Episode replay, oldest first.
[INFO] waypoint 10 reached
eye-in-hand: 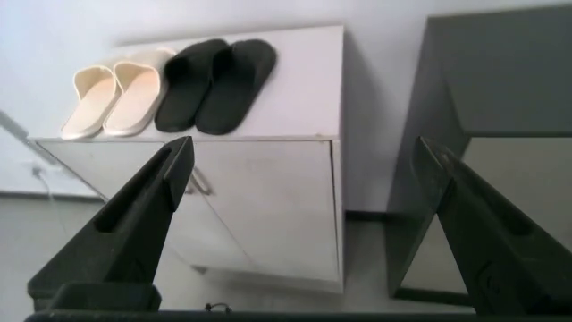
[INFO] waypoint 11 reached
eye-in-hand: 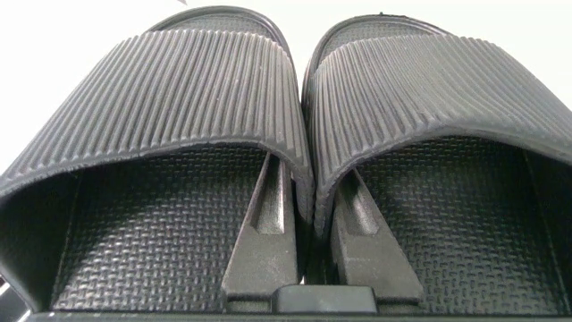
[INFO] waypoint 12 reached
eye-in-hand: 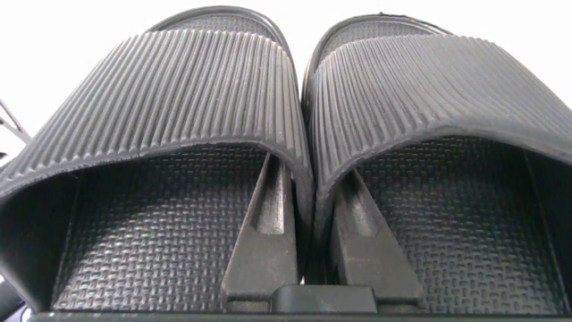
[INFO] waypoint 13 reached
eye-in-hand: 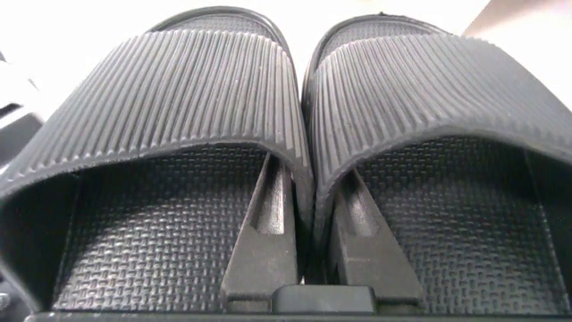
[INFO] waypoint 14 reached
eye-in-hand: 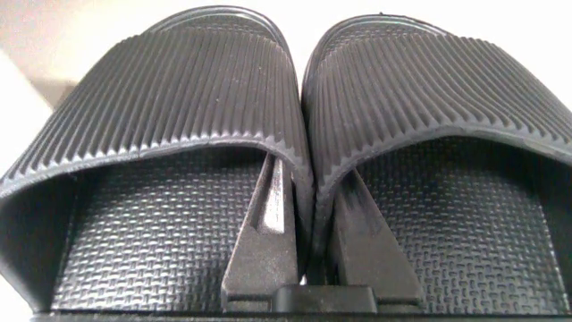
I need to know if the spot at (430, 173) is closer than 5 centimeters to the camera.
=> No.
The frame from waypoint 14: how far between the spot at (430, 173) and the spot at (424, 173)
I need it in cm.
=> 0.3 centimeters.
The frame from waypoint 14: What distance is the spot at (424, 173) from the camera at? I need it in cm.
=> 12.4 centimeters.
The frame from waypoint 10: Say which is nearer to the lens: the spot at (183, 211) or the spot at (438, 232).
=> The spot at (438, 232).
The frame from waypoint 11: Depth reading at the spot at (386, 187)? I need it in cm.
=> 10.6 centimeters.
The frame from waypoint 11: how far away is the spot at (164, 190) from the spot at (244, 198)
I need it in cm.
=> 2.9 centimeters.
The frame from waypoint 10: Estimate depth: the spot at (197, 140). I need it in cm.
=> 42.0 centimeters.
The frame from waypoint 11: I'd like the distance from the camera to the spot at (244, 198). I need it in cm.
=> 10.6 centimeters.
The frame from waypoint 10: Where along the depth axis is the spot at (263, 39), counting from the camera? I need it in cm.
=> 52.9 centimeters.
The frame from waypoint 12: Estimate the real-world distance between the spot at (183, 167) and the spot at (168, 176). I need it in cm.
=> 0.6 centimeters.
